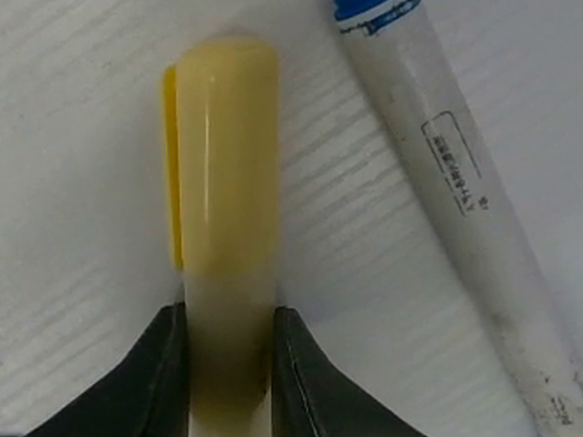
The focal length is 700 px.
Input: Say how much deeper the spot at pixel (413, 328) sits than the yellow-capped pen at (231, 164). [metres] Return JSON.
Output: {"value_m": 0.042}
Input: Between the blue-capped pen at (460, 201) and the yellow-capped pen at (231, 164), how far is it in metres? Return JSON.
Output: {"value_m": 0.052}
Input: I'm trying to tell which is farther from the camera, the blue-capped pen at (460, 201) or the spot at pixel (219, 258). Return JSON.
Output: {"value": "blue-capped pen at (460, 201)"}
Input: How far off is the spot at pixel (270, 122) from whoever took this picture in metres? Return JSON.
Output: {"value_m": 0.122}
